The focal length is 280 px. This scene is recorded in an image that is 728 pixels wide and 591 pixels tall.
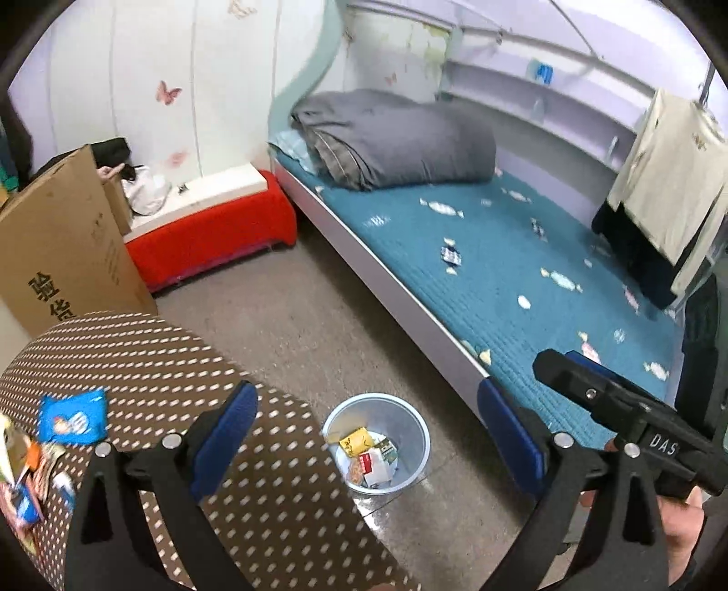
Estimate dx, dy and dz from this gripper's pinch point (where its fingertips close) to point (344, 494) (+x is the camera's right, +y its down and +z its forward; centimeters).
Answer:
(-1.3, 8.4, 1.4)

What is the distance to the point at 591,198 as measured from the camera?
1.023 m

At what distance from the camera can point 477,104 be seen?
1306 millimetres

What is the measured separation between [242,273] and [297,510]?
1.268m

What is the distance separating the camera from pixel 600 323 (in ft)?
2.138

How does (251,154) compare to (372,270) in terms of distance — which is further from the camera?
(251,154)

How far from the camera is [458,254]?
783 mm

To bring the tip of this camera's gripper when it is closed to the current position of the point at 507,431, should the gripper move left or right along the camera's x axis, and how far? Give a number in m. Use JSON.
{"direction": "right", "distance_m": 0.049}

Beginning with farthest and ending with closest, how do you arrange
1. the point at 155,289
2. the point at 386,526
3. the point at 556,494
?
the point at 155,289
the point at 386,526
the point at 556,494

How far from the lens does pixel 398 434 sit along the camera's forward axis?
732 mm

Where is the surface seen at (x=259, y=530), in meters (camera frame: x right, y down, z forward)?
(-0.066, 0.140, 0.120)

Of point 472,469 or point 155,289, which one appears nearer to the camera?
point 472,469

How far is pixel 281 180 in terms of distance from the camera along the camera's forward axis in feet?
4.158

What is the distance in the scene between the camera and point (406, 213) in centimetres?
90.9

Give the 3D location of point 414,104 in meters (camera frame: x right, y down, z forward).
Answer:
(0.244, -1.000, 1.130)

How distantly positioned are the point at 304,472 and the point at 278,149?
4.718ft

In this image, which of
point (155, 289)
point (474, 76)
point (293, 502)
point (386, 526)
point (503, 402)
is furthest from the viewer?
point (474, 76)

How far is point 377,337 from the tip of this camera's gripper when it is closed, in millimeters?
959

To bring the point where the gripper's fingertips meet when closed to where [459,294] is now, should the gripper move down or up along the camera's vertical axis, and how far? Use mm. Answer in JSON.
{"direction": "up", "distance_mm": 56}

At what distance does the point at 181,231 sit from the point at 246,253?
0.351 meters

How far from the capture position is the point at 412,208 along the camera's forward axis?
0.939 m

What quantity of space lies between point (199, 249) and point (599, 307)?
5.187ft

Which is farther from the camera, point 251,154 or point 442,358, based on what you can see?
point 251,154

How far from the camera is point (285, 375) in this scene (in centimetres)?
93.9

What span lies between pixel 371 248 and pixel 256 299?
2.048 ft

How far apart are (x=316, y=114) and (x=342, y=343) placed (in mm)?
1011

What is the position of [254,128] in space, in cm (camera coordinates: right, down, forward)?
(-56.3, -88.0, 112.6)
